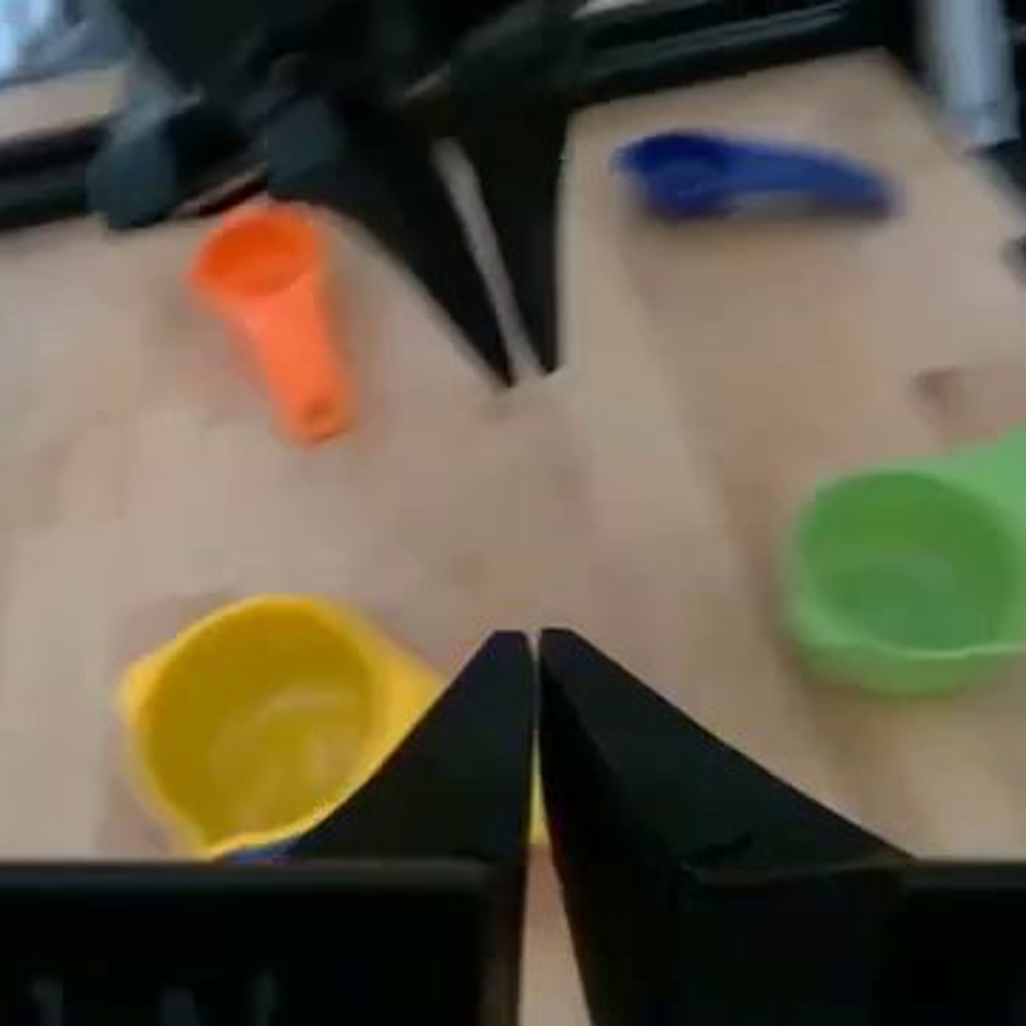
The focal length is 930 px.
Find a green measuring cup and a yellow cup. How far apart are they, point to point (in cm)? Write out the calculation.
Green measuring cup: at (927, 540), depth: about 30.7 cm
Yellow cup: at (275, 702), depth: about 29.0 cm
Difference across the image: about 22.0 cm
Depth difference = 30.7 - 29.0 = 1.7 cm
Straight-line distance = sqrt(difference across the image^2 + depth difference^2) = sqrt(22.0^2 + 1.7^2) = 22.1 cm
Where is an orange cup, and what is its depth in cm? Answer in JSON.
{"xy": [257, 275], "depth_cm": 43.6}
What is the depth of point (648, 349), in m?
0.405
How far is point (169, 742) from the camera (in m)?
0.263
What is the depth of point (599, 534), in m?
0.348
